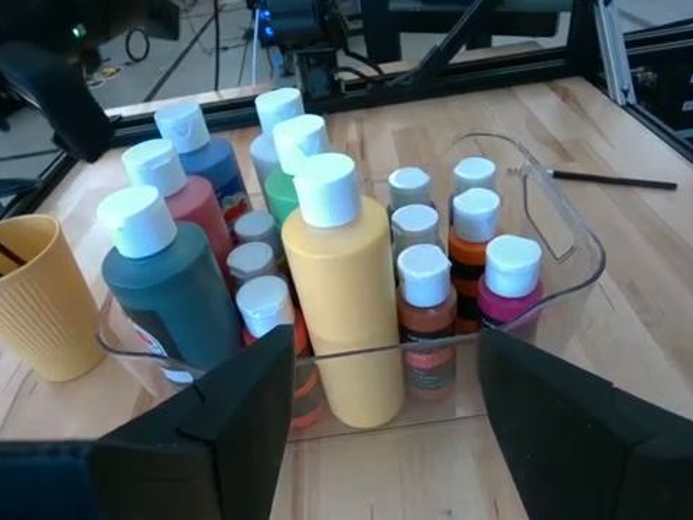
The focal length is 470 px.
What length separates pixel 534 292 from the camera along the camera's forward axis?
0.796 ft

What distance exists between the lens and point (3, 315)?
0.968 ft

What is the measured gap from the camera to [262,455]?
0.080m

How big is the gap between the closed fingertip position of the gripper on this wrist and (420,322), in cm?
14.1

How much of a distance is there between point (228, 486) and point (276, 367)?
25 mm

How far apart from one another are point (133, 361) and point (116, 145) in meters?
0.557

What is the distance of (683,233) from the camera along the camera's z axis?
0.378 meters

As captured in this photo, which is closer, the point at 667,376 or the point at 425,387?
the point at 425,387

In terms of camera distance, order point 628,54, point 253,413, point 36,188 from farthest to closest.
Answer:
point 628,54
point 36,188
point 253,413

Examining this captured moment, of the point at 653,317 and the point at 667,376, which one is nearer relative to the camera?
the point at 667,376

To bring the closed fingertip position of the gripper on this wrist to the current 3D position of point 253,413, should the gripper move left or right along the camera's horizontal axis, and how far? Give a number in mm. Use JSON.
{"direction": "left", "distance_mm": 25}

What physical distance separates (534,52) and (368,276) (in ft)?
2.078

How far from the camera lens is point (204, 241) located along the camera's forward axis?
8.73 inches

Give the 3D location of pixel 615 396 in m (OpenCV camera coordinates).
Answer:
(0.041, 0.021, 0.071)

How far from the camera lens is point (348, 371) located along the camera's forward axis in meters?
0.237

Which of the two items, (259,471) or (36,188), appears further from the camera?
(36,188)

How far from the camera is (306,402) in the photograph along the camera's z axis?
0.261m

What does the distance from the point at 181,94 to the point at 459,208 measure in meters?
3.457

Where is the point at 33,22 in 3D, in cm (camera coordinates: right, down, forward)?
(-18.3, -13.9, 27.1)

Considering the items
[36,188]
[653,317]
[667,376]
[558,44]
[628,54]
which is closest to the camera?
[667,376]

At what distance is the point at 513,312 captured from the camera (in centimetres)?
24.3

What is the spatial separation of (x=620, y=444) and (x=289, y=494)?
238 millimetres

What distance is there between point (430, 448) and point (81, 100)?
0.895 ft

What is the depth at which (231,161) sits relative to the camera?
0.298 metres

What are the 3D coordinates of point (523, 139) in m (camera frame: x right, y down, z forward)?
(0.202, -0.138, 0.535)

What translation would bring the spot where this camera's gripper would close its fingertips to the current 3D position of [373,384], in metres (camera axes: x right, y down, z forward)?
(0.004, 0.046, 0.138)

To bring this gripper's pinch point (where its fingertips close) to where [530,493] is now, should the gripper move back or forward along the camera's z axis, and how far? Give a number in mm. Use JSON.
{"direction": "back", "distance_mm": 27}
